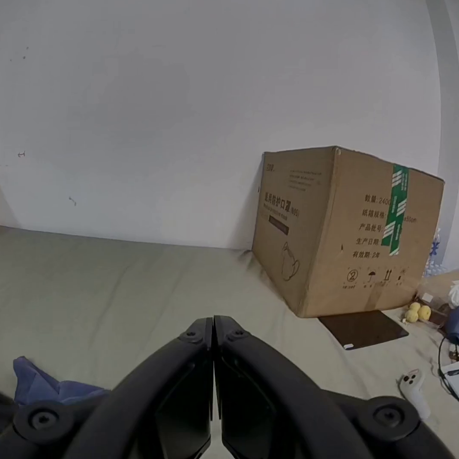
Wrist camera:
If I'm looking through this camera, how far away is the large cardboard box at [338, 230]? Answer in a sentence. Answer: It's roughly 607 mm from the lens.
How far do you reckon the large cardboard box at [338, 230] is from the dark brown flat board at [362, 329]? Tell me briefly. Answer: About 313 mm apart.
